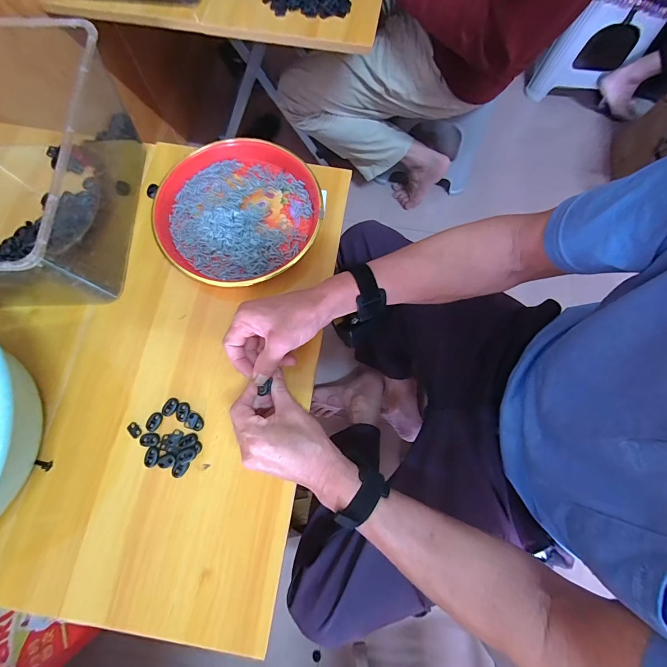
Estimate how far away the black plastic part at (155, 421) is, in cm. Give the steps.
Endpoints: (160, 412), (148, 431)
True size ≈ 2.7 cm
Apparent size = sqrt((160 - 148)^2 + (431 - 412)^2) = 22 px
Focal length ≈ 320 px
Depth = focal length * true size / apparent size = 320 * 2.7 / 22 = 39.3 cm
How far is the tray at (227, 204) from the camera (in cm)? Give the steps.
Endpoints: (151, 212), (323, 212)
True size ≈ 23.9 cm
Apparent size = 323 - 151 = 172 px
Depth = focal length * true size / apparent size = 320 * 23.9 / 172 = 44.5 cm
